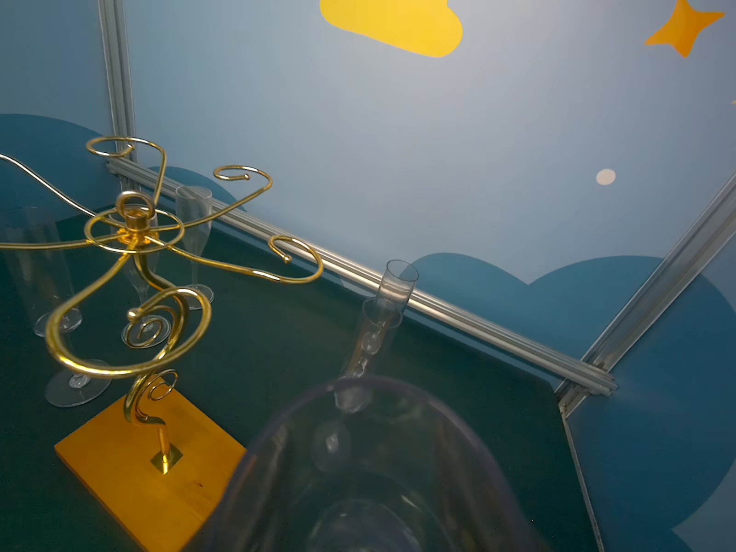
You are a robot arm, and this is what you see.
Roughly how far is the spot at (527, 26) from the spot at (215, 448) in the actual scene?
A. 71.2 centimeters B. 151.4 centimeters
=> A. 71.2 centimeters
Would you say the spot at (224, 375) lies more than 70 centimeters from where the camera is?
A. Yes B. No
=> B. No
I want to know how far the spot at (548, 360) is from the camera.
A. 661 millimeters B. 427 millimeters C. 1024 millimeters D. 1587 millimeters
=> A. 661 millimeters
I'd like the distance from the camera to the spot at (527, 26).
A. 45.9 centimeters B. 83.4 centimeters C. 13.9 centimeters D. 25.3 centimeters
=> A. 45.9 centimeters
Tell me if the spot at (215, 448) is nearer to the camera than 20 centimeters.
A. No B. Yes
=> A. No
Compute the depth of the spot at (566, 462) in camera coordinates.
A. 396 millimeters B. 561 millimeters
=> B. 561 millimeters
